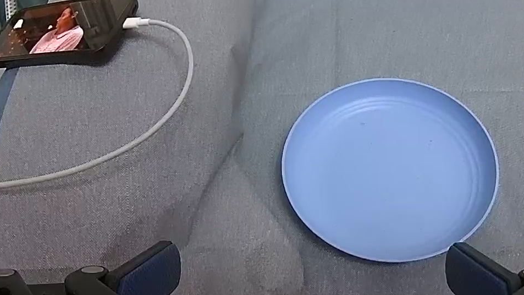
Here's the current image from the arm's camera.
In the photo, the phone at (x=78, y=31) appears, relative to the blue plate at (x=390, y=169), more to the left.
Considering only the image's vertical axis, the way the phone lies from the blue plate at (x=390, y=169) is up.
